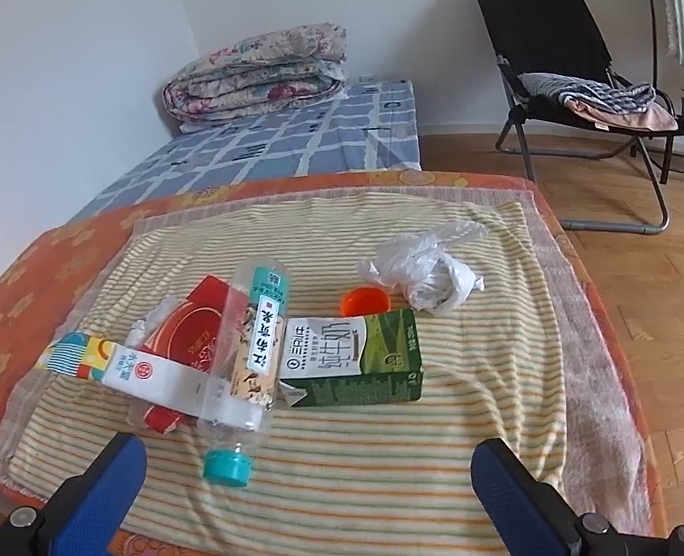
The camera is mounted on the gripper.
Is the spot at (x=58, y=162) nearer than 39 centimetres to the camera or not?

No.

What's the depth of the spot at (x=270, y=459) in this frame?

Approx. 26.6 centimetres.

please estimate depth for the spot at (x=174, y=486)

Approx. 25.3 centimetres.

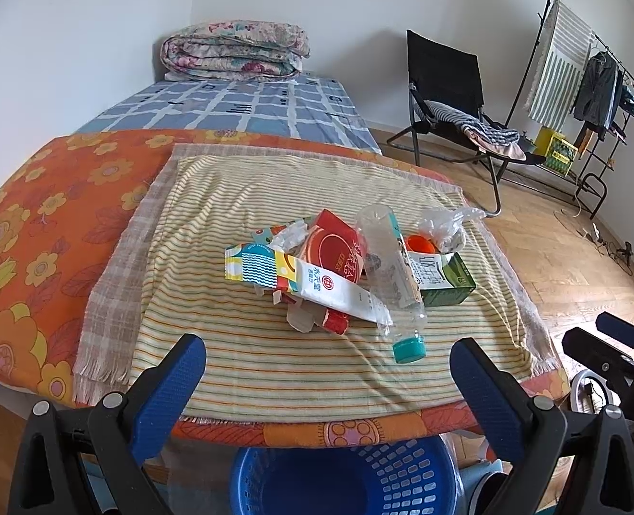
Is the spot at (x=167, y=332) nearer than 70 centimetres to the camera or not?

Yes.

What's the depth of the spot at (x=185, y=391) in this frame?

Approx. 9.0 centimetres.

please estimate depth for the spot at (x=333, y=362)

Approx. 28.5 centimetres.

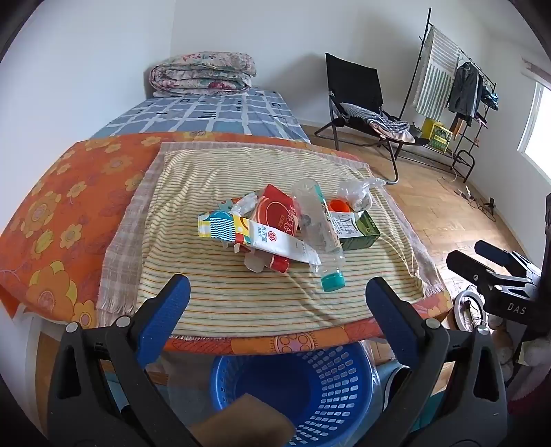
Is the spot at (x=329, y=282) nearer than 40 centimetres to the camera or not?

Yes.

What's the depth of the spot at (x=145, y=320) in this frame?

Approx. 6.7 centimetres.

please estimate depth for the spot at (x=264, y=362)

Approx. 44.6 centimetres.

